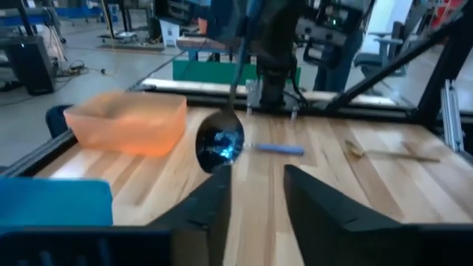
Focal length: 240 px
> With 100 mm more along my pointing direction, would I still be short of the gold spoon? (yes/no)
yes
> From the wrist camera view, how far is the handle at [281, 148] from the fingertips?
About 340 mm from the handle at [281, 148].
> Would you need to slide right to line up with the gold spoon? (yes/no)
yes
